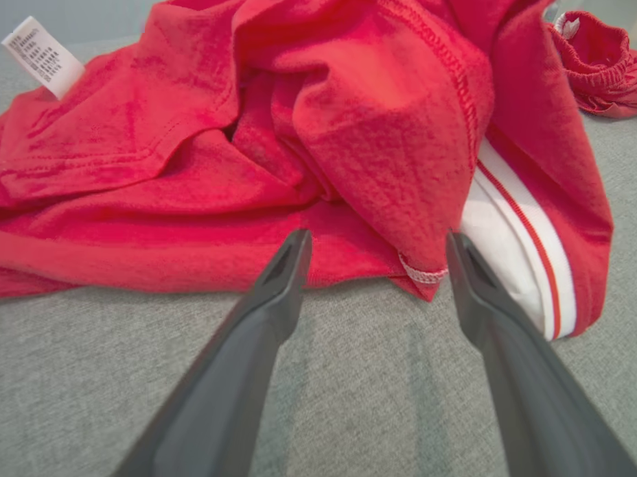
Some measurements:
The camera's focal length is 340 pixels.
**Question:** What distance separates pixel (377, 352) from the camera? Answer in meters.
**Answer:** ~0.134 metres.

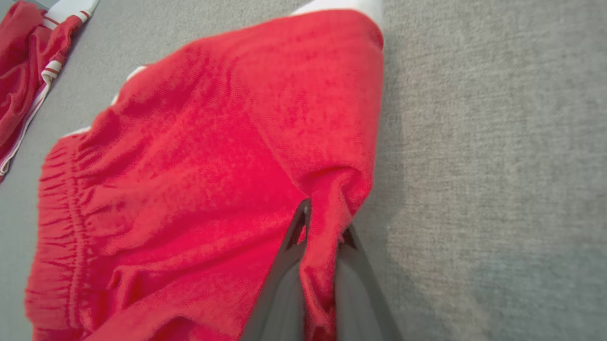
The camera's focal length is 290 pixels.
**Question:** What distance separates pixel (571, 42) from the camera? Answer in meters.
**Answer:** ~0.085 metres.

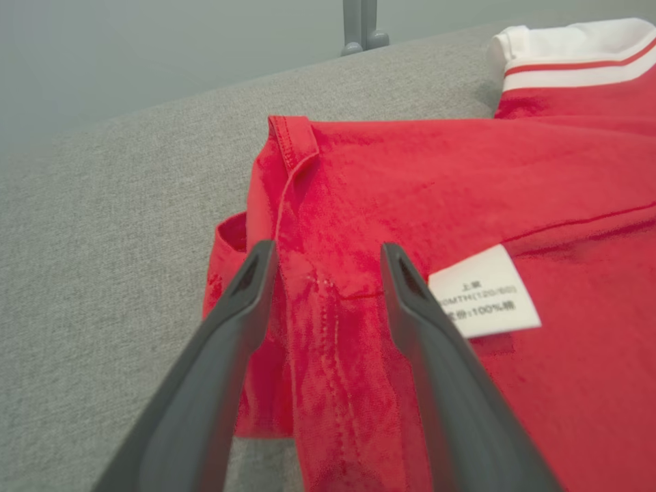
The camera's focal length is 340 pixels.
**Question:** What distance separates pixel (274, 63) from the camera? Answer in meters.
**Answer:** ~0.530 metres.

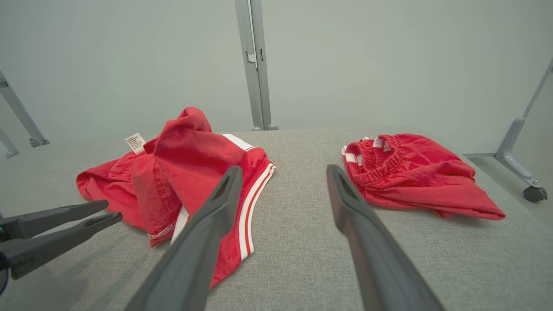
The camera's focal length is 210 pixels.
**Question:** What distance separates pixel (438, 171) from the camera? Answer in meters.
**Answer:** ~0.268 metres.

